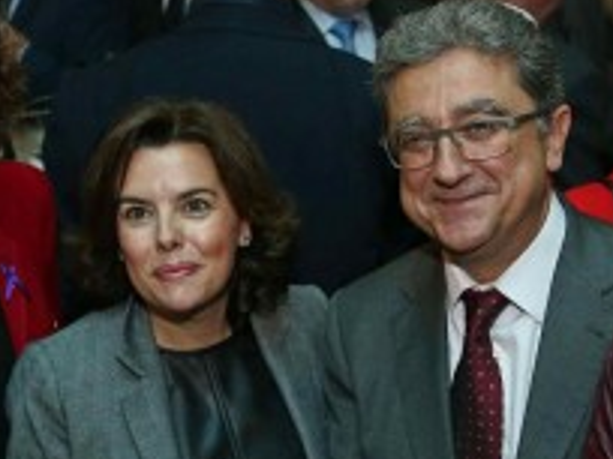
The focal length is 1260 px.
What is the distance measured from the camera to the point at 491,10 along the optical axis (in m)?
2.28

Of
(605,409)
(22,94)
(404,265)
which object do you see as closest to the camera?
(605,409)

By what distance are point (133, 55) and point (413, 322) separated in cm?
131

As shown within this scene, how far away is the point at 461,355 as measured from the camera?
2.25 meters

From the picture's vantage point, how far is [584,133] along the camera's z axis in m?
3.36

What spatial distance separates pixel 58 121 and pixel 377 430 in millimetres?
1407

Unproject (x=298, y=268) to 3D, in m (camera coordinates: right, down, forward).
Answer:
(-0.02, 0.10, 3.17)

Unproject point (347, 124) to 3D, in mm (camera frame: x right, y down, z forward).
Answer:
(98, -261, 3153)

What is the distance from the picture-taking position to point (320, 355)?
96.6 inches

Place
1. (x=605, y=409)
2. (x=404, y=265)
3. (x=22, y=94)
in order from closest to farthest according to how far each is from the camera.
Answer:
(x=605, y=409)
(x=404, y=265)
(x=22, y=94)

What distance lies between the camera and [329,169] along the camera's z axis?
314cm

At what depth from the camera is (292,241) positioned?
2491 mm

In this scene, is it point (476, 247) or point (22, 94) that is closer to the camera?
point (476, 247)

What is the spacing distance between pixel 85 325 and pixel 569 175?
1472 mm

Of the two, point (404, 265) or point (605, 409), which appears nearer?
point (605, 409)

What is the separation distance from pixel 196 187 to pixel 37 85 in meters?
3.12

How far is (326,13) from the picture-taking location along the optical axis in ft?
15.5

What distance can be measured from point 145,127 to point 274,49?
0.85 metres

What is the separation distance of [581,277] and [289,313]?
580 mm

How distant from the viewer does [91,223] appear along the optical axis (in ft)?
8.06

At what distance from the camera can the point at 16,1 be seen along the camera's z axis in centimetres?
584

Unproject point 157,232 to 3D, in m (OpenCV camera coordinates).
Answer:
(-0.28, 0.01, 2.34)
